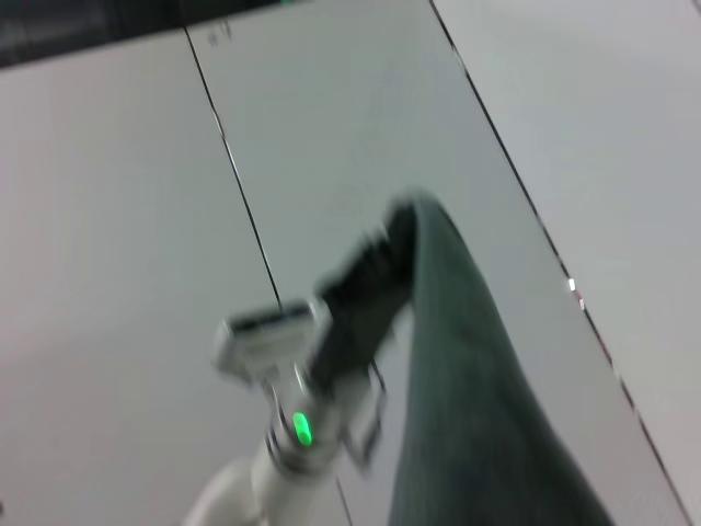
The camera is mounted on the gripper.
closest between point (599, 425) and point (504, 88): Point (599, 425).
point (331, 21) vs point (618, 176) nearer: Point (618, 176).
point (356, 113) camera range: 38.9 inches.
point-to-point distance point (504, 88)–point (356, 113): 8.9 inches.
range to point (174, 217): 36.0 inches.
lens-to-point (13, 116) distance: 37.5 inches.
